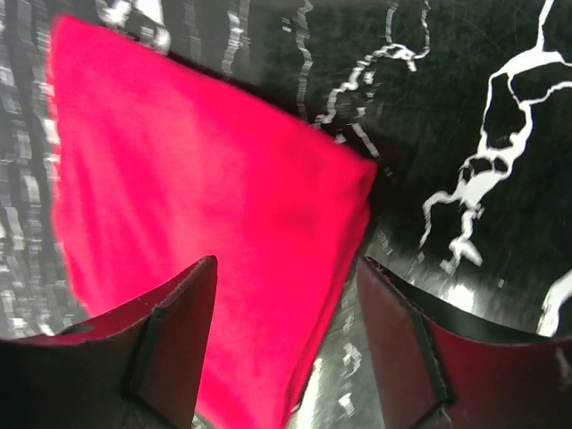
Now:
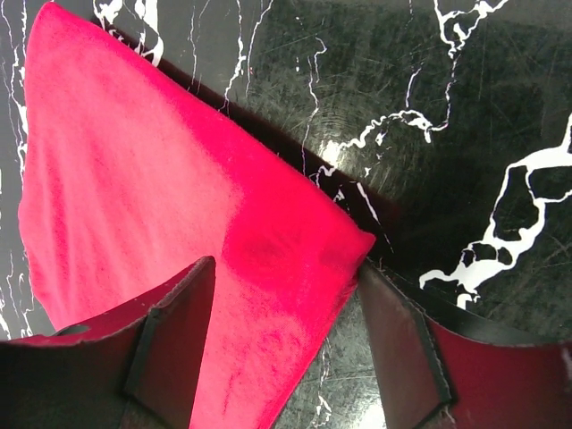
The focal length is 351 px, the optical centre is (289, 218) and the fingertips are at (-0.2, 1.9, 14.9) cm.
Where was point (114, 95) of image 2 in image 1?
[128, 86]
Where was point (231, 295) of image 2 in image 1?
[250, 251]
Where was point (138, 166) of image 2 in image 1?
[155, 147]
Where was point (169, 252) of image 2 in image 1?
[190, 221]
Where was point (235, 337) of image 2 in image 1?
[258, 293]
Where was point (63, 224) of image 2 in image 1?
[95, 216]
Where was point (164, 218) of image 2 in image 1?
[182, 190]
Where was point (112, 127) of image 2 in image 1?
[128, 116]
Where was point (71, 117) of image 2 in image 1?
[93, 115]
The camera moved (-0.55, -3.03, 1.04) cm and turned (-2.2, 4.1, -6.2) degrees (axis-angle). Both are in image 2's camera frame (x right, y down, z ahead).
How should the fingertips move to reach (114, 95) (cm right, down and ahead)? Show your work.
Same point in image 1: (128, 86)
Lens distortion: small
Without the rotation = (128, 86) rotated by (2.2, -4.1, 6.2) degrees = (111, 46)
Parallax in y = 46 − 95 = -49 px
Pixels from centre = 46 − 218 = -172 px
Depth = (focal length × move down − pixels from centre × move ahead) ÷ parallax = (351 × (-3.03) − (-172) × 1.04) ÷ (-49) = (-1063.53 − (-178.88)) ÷ (-49) = -884.65 ÷ (-49) = 18.1 cm
Right of the camera ≈ -9.2 cm
Down from the camera ≈ -6.4 cm
From the fingertips = (right, down, depth) − fingertips = (-9.2, -6.4, 18.1) − (-0.2, 1.9, 14.9) = (-9.0, -8.3, 3.2) cm
Is that point where the fingertips would close? no
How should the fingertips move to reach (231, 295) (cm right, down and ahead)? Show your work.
Same point in image 1: (250, 251)
Lens distortion: small
Without the rotation = (250, 251) rotated by (2.2, -4.1, 6.2) degrees = (222, 232)
Parallax in y = 232 − 295 = -63 px
Pixels from centre = 232 − 218 = 14 px
Depth = (focal length × move down − pixels from centre × move ahead) ÷ parallax = (351 × (-3.03) − 14 × 1.04) ÷ (-63) = (-1063.53 − 14.56) ÷ (-63) = -1078.09 ÷ (-63) = 17.1 cm
Right of the camera = (x − centre x) × depth ÷ focal length = (231 − 289) × 17.1 ÷ 351 = -2.8 cm
Down from the camera = (y − centre y) × depth ÷ focal length = (295 − 218) × 17.1 ÷ 351 = 3.8 cm
From the fingertips = (right, down, depth) − fingertips = (-2.8, 3.8, 17.1) − (-0.2, 1.9, 14.9) = (-2.6, 1.9, 2.2) cm
Is that point where the fingertips would close? no
